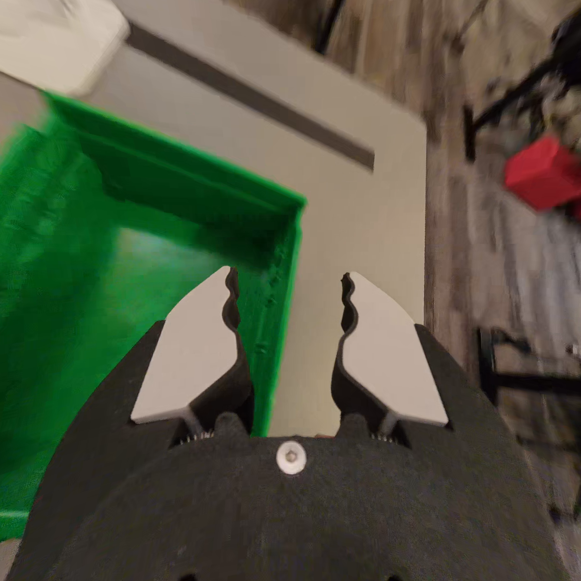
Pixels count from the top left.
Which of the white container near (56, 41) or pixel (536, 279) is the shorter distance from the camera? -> the white container near (56, 41)
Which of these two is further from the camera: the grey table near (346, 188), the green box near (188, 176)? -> the grey table
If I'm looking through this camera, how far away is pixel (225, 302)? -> around 99 mm
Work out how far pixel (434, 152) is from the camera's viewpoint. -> around 1693 mm
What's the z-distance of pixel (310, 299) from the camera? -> around 325 mm
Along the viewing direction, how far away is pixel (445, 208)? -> around 1585 mm
